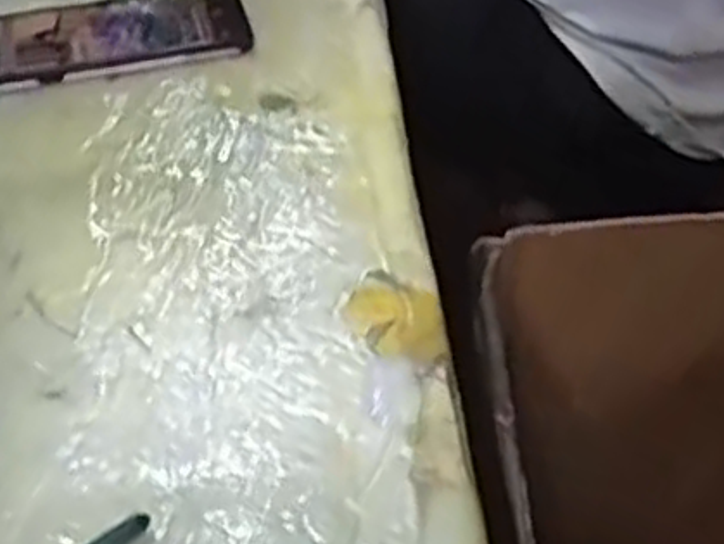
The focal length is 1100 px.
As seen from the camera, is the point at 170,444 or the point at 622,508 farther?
the point at 622,508

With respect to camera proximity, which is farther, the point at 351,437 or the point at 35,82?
the point at 35,82

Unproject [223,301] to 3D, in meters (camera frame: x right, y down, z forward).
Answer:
(-0.064, 0.014, 0.516)

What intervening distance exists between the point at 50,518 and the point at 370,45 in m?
0.376

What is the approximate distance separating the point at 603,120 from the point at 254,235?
0.471 meters

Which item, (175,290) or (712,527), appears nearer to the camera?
(175,290)

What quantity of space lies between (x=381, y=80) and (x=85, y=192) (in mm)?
189

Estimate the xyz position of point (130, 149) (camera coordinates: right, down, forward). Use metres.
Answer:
(-0.127, -0.067, 0.609)

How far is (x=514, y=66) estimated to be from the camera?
0.950m

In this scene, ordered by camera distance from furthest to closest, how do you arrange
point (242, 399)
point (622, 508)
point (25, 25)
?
point (622, 508)
point (25, 25)
point (242, 399)

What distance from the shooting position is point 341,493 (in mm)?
428

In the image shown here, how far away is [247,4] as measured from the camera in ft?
2.364

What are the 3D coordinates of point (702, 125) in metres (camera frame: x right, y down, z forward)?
(0.284, -0.122, 0.897)

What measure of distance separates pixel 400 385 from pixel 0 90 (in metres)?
0.326

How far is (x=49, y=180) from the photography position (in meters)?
0.591

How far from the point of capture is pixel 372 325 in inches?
19.63

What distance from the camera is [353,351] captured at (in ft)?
1.599

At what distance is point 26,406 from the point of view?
47.6 centimetres

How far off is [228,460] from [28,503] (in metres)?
0.078

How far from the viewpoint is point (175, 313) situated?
512 millimetres

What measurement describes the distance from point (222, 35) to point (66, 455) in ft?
1.036

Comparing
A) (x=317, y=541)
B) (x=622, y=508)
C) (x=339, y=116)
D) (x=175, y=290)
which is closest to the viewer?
(x=317, y=541)

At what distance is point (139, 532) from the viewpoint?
1.378 feet
